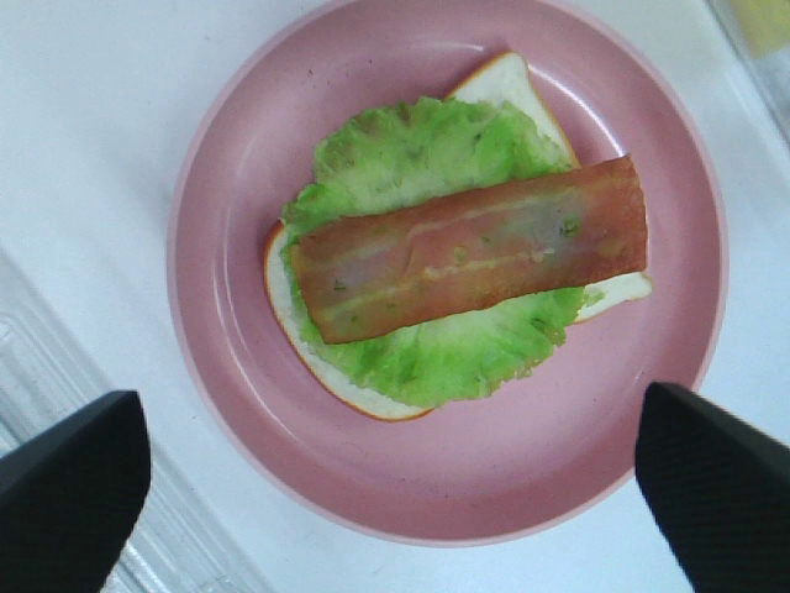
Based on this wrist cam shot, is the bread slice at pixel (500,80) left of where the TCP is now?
no
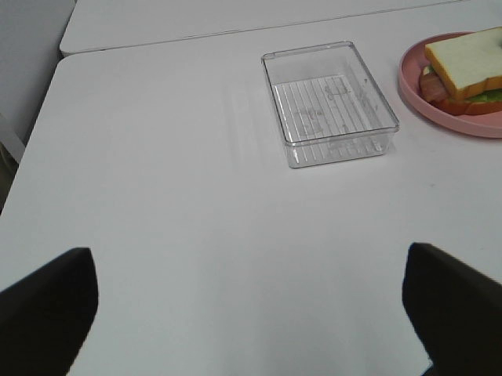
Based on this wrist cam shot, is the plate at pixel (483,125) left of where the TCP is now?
no
